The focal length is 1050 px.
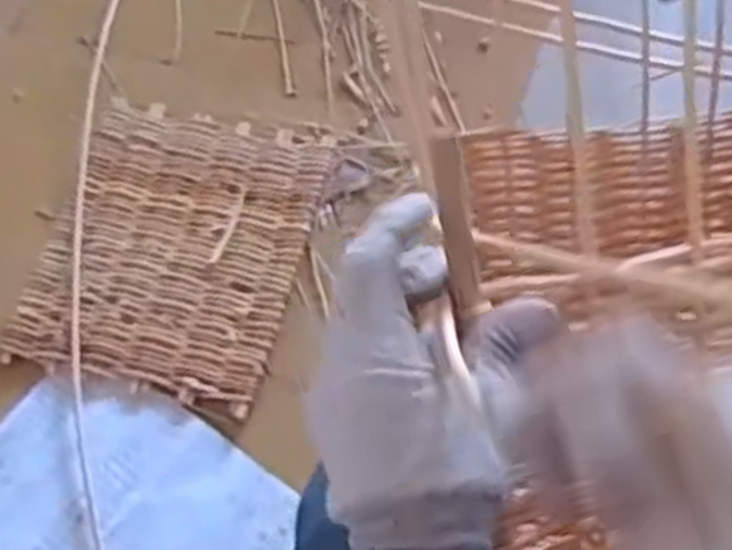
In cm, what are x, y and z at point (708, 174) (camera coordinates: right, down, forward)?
(25.4, -7.5, 75.4)

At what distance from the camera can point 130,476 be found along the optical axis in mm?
964

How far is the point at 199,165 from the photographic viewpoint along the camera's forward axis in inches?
43.23

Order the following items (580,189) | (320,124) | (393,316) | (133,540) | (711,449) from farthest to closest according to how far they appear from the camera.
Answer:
1. (320,124)
2. (133,540)
3. (580,189)
4. (393,316)
5. (711,449)

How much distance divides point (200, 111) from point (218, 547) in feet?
1.511

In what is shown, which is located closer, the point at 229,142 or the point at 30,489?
the point at 30,489

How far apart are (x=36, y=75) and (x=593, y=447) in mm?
1020

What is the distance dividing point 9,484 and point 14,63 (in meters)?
0.489

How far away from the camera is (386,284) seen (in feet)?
1.391

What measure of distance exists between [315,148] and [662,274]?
2.193 feet

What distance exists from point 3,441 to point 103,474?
0.099 metres

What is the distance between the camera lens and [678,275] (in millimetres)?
464

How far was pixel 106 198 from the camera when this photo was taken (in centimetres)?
108.1

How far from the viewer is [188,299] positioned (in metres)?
1.029

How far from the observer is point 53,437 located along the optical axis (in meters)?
0.982

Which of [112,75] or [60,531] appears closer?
[60,531]

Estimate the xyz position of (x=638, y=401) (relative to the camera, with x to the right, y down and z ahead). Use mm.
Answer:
(79, 36, 297)

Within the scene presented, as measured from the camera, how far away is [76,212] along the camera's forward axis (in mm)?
1083

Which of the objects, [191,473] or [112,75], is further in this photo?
[112,75]

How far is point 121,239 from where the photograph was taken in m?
1.060

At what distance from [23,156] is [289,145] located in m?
0.282

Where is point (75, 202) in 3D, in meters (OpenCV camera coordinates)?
(-0.292, -0.074, 1.086)

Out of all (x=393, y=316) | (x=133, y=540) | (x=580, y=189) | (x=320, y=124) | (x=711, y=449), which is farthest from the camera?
(x=320, y=124)
